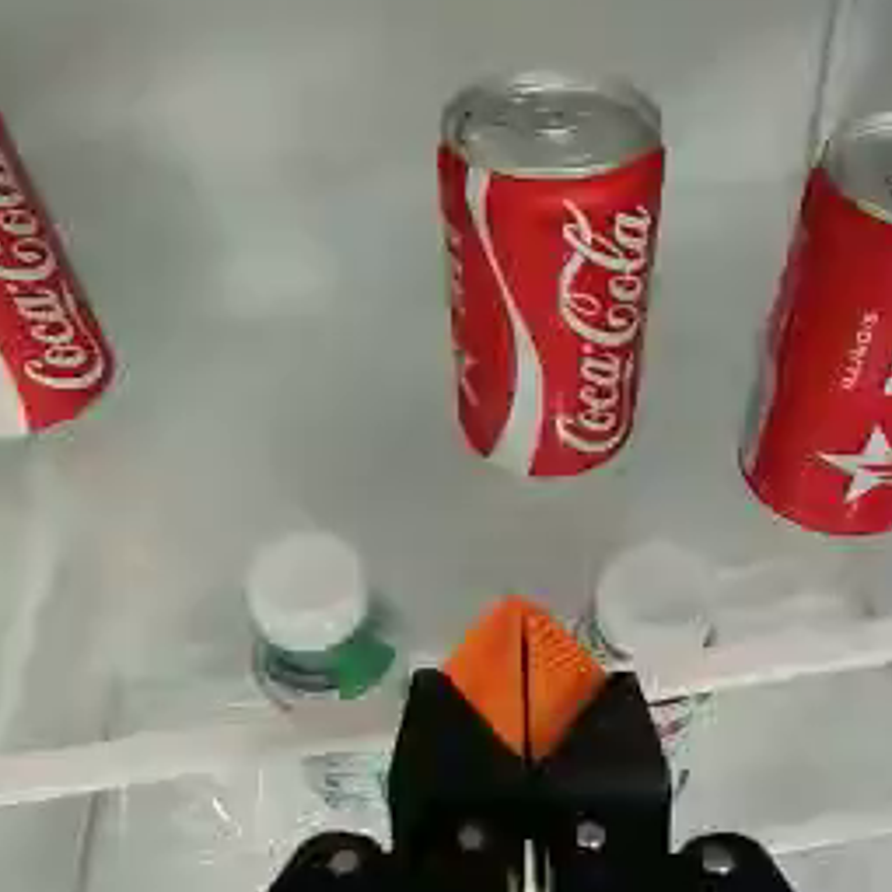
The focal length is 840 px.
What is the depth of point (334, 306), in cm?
41.3
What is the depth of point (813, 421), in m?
0.222
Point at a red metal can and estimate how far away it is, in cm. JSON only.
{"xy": [550, 162], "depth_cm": 19.8}
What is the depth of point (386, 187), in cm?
38.4
